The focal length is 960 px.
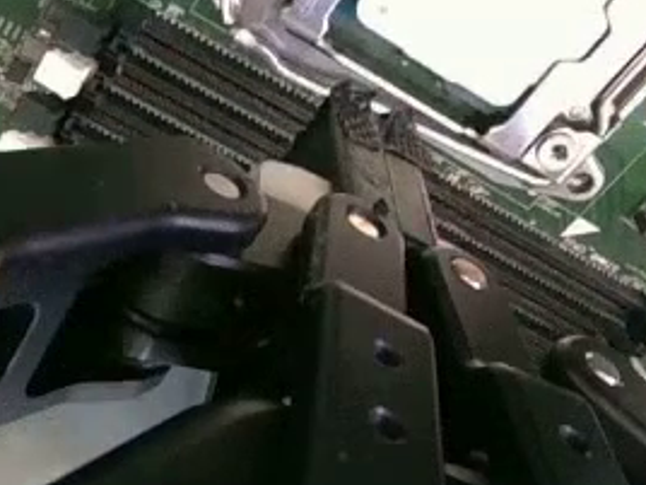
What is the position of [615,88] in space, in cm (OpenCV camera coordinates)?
(5.8, -3.1, 19.0)

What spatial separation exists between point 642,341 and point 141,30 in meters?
0.13

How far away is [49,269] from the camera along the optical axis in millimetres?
89

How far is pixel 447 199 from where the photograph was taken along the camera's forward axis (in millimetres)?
209

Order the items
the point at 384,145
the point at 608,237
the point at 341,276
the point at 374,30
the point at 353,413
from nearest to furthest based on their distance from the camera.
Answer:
the point at 353,413 < the point at 341,276 < the point at 384,145 < the point at 374,30 < the point at 608,237

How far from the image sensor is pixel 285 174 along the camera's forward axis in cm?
13.1

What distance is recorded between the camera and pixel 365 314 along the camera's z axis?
0.319 ft

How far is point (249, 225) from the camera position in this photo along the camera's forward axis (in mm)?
109

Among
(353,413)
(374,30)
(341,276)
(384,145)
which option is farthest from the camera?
(374,30)

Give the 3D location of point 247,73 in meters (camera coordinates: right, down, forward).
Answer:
(-0.015, -0.034, 0.192)

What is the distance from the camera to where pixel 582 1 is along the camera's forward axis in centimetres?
17.7

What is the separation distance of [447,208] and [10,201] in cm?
13.5

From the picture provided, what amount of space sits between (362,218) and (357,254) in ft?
0.04

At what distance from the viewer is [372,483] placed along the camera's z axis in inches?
2.95

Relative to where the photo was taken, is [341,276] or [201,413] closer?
[201,413]

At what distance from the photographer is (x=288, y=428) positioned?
84 mm

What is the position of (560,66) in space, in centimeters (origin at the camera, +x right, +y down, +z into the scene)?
(4.6, -3.4, 18.5)

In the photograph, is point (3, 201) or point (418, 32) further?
point (418, 32)

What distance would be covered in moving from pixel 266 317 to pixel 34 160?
0.03 m

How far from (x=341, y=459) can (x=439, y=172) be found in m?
0.14

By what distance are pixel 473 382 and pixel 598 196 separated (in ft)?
0.39

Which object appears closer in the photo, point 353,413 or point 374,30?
point 353,413

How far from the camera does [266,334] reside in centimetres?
11.3
